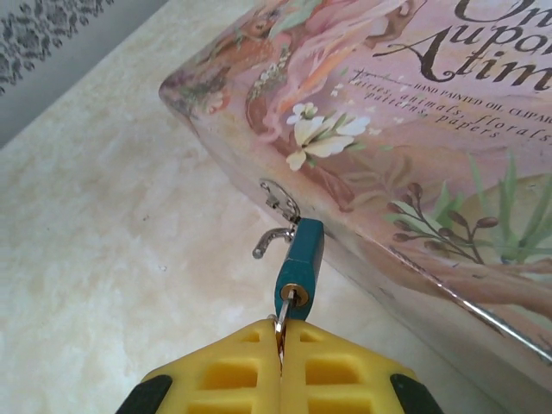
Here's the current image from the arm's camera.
**Question:** Give the depth of the pink tin located at <414, 129> relative to the camera. Report lengths in m. Just the number.
**Answer:** 0.110

**Question:** is point <529, 370> nearer to camera compared to point <330, 141>
True or false?
**Answer:** True.

**Question:** How far apart are point <44, 239> and the blue padlock located at <297, 268> in real space, point to point, in m? Just the number.
**Answer:** 0.314

**Question:** depth of point <373, 287>
Report lengths in m. Just the number.
**Answer:** 0.142

**Question:** Please report the distance between the lens and the tiny key located at <286, 309>. Report lengths in m. Just the number.
**Answer:** 0.090

